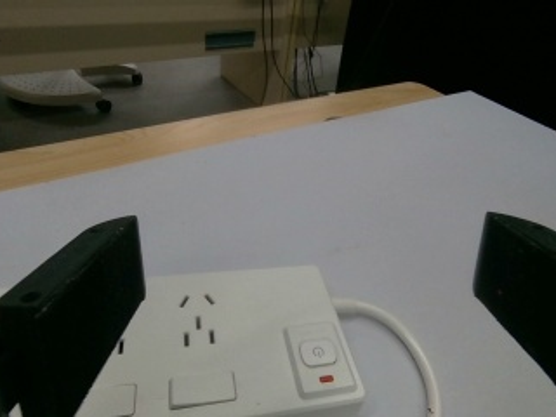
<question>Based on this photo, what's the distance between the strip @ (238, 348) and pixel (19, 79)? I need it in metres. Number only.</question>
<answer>1.867</answer>
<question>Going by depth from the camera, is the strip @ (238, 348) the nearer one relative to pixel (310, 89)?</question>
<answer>yes</answer>
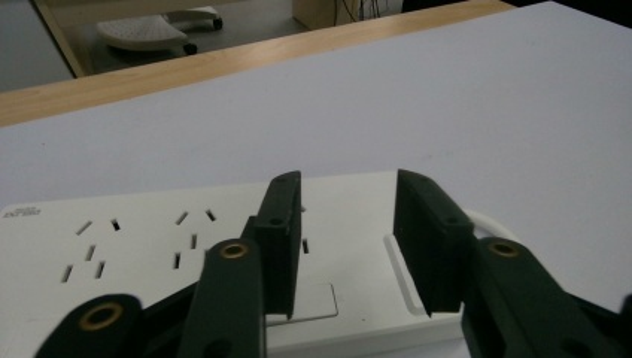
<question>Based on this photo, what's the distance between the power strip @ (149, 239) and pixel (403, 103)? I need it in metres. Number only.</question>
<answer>0.222</answer>
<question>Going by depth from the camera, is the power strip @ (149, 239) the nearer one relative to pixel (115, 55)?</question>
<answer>yes</answer>
